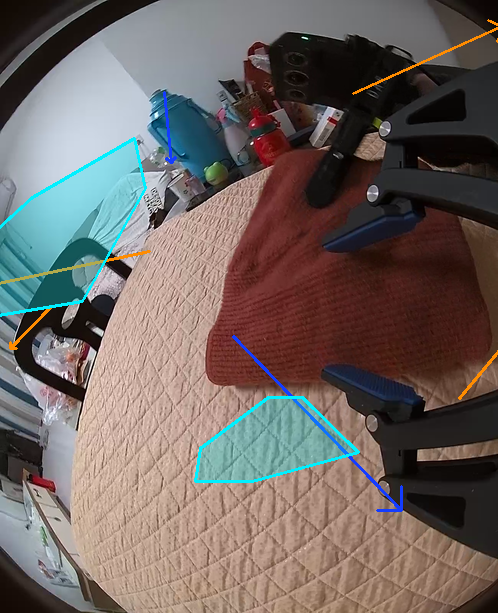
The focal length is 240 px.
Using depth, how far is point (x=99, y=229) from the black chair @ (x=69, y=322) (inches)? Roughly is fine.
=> 80
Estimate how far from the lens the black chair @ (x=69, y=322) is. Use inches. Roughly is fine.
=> 18
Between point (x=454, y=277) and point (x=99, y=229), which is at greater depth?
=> point (x=99, y=229)
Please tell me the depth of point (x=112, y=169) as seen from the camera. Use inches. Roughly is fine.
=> 61
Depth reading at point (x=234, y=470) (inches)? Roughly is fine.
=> 6
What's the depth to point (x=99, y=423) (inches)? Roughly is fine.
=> 10
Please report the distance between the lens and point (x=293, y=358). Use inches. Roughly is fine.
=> 6
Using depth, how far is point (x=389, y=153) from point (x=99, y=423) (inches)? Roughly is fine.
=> 16
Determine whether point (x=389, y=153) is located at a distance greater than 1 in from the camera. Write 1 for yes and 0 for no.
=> 1
